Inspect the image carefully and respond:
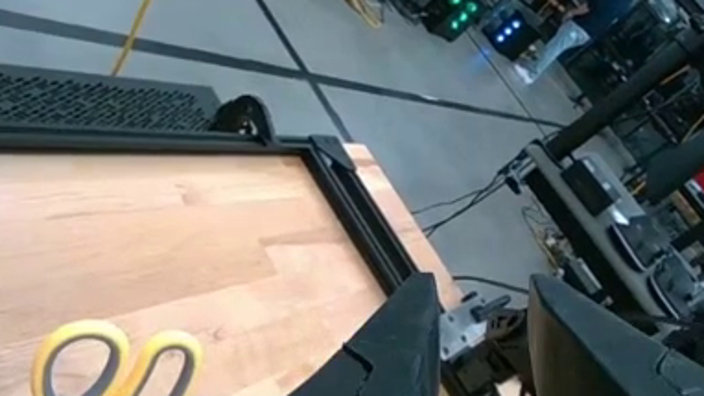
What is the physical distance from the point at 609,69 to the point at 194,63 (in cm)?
353.9

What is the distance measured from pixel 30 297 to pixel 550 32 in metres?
5.009

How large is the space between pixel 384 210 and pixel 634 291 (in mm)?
523

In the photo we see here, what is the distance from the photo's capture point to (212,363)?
1.722 feet

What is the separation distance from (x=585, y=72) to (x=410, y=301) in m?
5.144

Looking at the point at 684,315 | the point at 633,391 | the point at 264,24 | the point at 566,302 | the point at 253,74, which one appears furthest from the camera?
the point at 264,24

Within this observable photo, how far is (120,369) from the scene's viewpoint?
298mm

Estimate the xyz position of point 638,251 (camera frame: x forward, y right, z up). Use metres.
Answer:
(1.069, 0.542, -0.102)

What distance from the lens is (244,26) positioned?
2.913 metres

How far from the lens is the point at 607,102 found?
114.4cm

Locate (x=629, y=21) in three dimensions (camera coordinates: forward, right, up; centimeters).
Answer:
(447.5, 220.6, 141.1)

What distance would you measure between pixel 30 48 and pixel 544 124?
3.944 meters

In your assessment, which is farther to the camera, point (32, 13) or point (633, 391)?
point (32, 13)

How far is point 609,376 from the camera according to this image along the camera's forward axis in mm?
66

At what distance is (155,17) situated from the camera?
2.459 m

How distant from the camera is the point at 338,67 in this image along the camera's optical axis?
3329mm

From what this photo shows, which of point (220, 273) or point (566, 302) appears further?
point (220, 273)

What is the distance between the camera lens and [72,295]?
0.482 metres

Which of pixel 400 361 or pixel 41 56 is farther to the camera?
pixel 41 56

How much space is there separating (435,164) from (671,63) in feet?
7.670

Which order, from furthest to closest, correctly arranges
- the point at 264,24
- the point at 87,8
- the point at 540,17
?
1. the point at 540,17
2. the point at 264,24
3. the point at 87,8

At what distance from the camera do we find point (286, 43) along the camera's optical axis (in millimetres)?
3094

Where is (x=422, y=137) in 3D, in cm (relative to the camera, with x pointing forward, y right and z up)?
(353.4, 43.1, 36.3)
